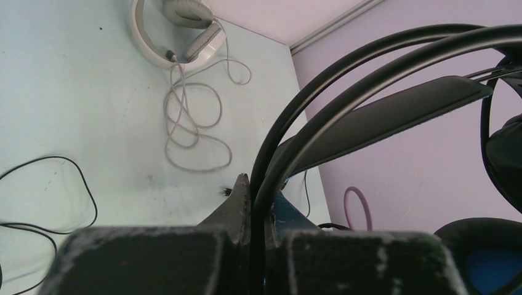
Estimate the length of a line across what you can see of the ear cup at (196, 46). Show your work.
Actual size ~ 10.9 cm
Edges: (185, 59), (217, 24)
Size in the image = sqrt((217 - 185)**2 + (59 - 24)**2) = 47 px
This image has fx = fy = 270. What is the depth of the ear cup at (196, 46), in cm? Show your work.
Depth = focal length * actual size / size in the image = 270 * 10.9 / 47 = 62.6 cm
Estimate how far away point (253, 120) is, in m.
0.759
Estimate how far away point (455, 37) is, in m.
0.079
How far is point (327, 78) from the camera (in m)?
0.105
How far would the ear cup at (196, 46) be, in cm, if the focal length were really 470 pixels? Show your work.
Depth = focal length * actual size / size in the image = 470 * 10.9 / 47 = 109.0 cm
